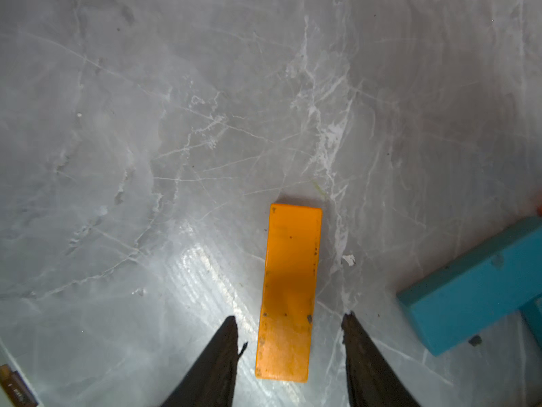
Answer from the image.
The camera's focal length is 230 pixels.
Query: Please work out how wide the loose orange block seen at x=290, y=292 is. Use millimeters. Digits only.
Result: 28
Query: Where along the depth axis is the loose orange block seen at x=290, y=292, counting from the camera? Use millimeters. Digits only.
Result: 122
